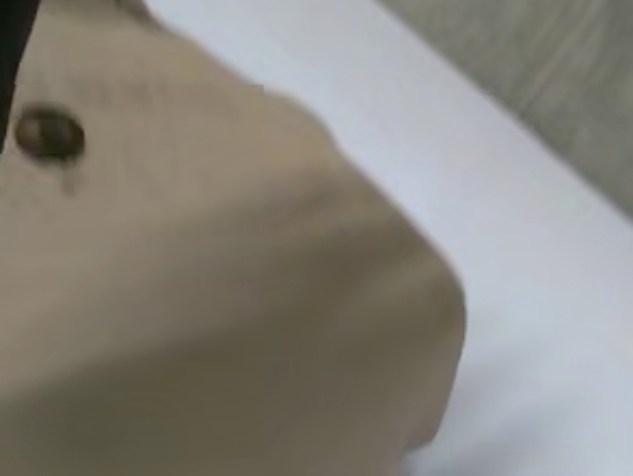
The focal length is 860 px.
(1) checking depth order, the spot at pixel (541, 425) or the spot at pixel (497, 1) nearer the camera?
Solution: The nearer one is the spot at pixel (541, 425).
(2) Would you say the spot at pixel (517, 35) lies more than 60 inches from where the camera is?
Solution: nope
(3) Using depth, how far is the spot at pixel (528, 314) from the spot at pixel (497, 1) (inches)?
Solution: My estimate is 12.3 inches.
(4) Is the spot at pixel (528, 314) at a shallower depth than the spot at pixel (495, 187)?
Solution: yep
